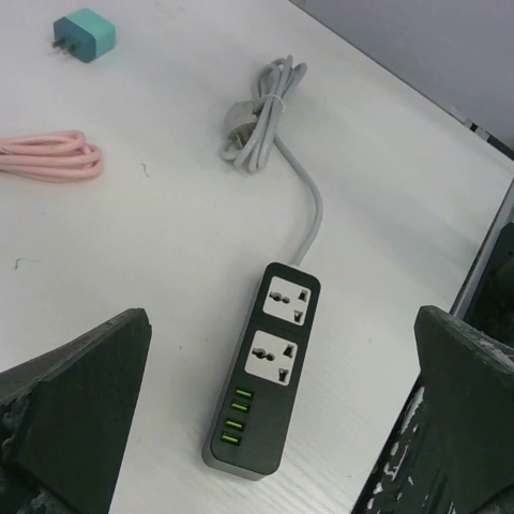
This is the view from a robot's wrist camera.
What is the depth of the plug @ (82,31) relative to the power strip @ (247,434), as seen from the camera: closer or farther? Return JSON.
Answer:
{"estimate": "farther"}
Could you check if the power strip @ (247,434) is to the left or right of the plug @ (82,31) in this image? Return JSON.
Answer:
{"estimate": "right"}
Does the power strip @ (247,434) measure over 30 millimeters across? Return JSON.
Answer:
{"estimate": true}
Toward the plug @ (82,31), does the power strip @ (247,434) need to move up or down in the image? Return JSON.
Answer:
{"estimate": "up"}
